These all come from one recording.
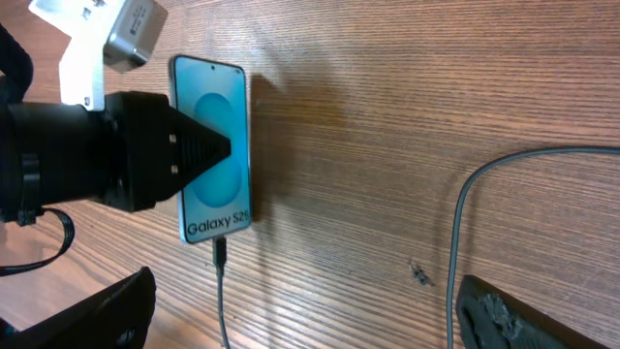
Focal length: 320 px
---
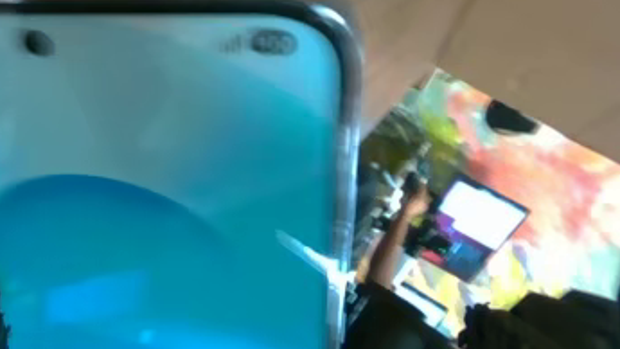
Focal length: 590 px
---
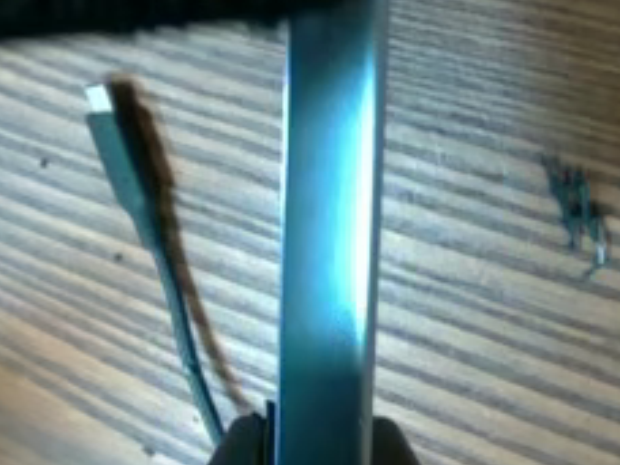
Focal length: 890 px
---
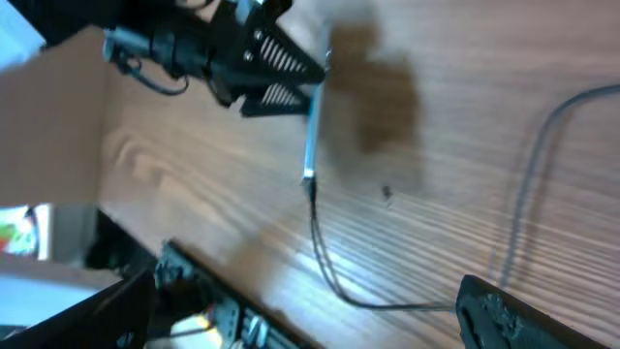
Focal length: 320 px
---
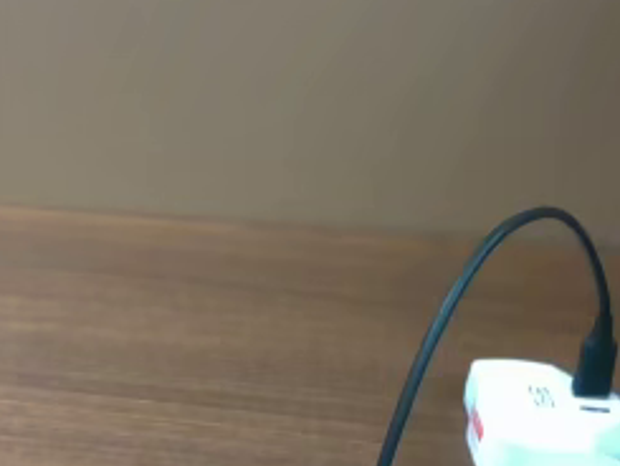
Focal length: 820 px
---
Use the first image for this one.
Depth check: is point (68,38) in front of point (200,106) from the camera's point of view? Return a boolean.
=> False
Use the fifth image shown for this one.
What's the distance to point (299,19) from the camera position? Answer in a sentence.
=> The range from the camera to point (299,19) is 57.0 cm.
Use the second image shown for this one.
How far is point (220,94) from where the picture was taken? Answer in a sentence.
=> Relative to the camera, point (220,94) sits at a depth of 6.7 cm.
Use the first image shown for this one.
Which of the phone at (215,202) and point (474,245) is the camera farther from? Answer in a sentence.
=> Of the two, the phone at (215,202) and point (474,245), the farther is the phone at (215,202).
